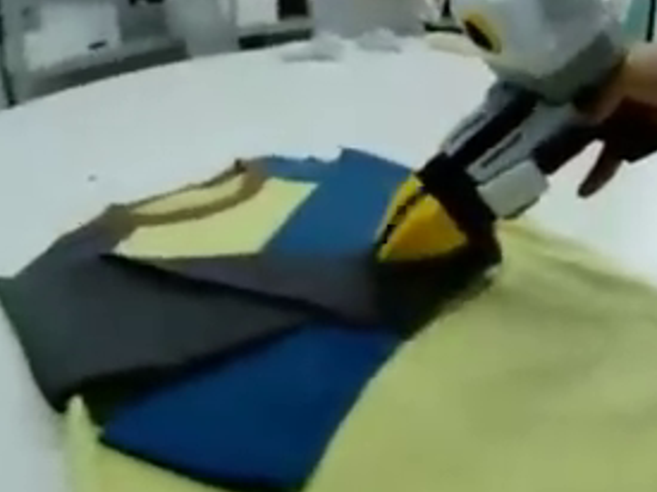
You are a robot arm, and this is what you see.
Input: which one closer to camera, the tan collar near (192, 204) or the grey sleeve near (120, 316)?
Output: the grey sleeve
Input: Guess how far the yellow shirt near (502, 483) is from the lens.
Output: 174 mm
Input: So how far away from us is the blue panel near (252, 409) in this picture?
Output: 202 mm
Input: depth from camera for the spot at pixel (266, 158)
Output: 449 mm
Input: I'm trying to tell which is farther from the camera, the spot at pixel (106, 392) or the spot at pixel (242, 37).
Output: the spot at pixel (242, 37)
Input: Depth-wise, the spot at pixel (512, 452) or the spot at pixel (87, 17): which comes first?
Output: the spot at pixel (512, 452)
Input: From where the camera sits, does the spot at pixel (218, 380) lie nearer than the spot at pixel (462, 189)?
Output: yes
